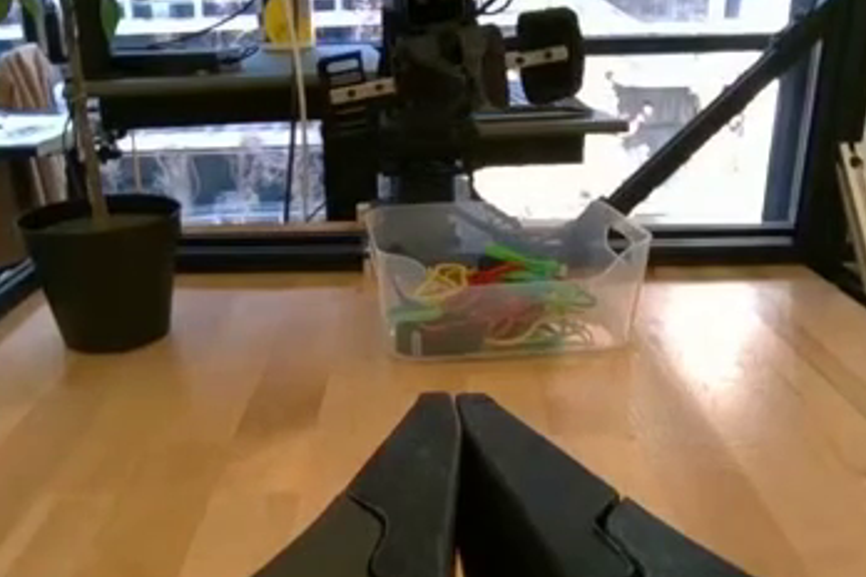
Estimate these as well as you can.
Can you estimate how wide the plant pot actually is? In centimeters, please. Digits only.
9.2
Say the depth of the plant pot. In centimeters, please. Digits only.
57.3
